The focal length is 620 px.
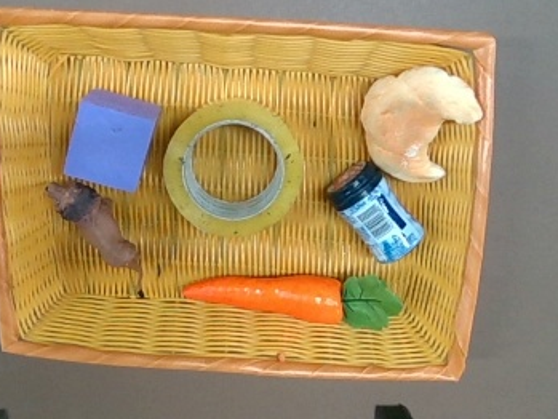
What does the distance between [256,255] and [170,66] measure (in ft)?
0.60

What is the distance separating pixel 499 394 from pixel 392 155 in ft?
0.87

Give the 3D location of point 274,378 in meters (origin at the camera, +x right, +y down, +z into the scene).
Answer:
(-0.005, 0.159, 0.590)

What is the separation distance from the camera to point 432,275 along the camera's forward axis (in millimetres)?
552

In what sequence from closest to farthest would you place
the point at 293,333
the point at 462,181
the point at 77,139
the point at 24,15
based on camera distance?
the point at 24,15 → the point at 77,139 → the point at 462,181 → the point at 293,333

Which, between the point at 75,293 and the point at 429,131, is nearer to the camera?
the point at 429,131

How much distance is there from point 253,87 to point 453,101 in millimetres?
162

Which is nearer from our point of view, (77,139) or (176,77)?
(77,139)

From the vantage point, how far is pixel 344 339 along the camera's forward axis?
1.797 ft

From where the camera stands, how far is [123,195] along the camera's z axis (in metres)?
0.54

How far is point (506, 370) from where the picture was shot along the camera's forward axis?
23.58 inches

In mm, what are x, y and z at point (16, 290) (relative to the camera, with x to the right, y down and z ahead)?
(-218, 67, 502)

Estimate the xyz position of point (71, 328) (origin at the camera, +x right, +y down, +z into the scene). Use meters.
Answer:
(-0.181, 0.103, 0.528)

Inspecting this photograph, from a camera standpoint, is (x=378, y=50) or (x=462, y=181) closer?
(x=378, y=50)

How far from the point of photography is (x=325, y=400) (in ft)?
1.96

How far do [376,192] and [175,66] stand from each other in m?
0.20

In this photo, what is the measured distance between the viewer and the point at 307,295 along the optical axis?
54.5cm

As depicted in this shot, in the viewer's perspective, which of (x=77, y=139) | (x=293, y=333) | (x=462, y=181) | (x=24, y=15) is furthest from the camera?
(x=293, y=333)

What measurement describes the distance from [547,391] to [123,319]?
403 mm

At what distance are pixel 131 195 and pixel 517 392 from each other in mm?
406

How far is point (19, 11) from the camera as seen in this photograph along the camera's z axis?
1.432 feet

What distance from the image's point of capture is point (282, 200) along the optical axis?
0.50 metres

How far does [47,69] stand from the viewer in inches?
19.96
